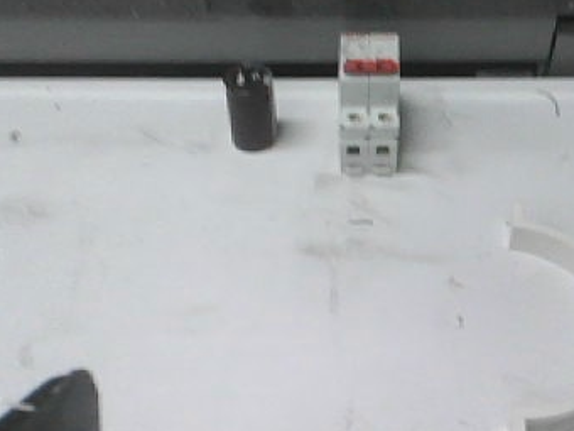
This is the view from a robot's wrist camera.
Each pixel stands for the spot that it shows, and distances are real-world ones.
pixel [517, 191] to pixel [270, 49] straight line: 19.5 cm.
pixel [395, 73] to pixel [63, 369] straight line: 23.7 cm.
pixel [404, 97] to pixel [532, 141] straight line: 9.1 cm.
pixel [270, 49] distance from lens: 56.8 cm.
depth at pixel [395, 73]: 46.6 cm.
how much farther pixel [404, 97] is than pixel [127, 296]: 9.4 cm.
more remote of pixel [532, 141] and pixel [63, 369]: Pixel [532, 141].
